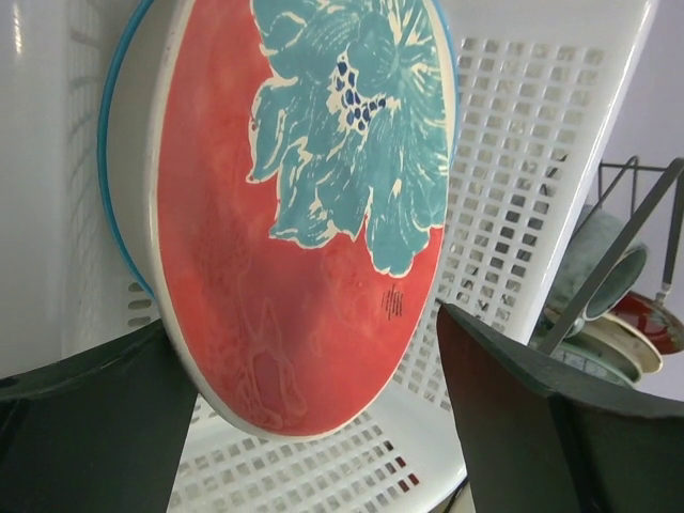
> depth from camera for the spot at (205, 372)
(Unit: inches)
Roughly 4.2 inches
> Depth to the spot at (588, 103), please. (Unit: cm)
Roughly 21.7 centimeters
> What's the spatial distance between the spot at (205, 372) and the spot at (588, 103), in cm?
Roughly 22.7 centimeters
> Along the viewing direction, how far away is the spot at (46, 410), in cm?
Roughly 6.7 centimeters
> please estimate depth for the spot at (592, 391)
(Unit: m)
Roughly 0.071 meters
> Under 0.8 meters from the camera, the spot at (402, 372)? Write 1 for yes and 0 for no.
1
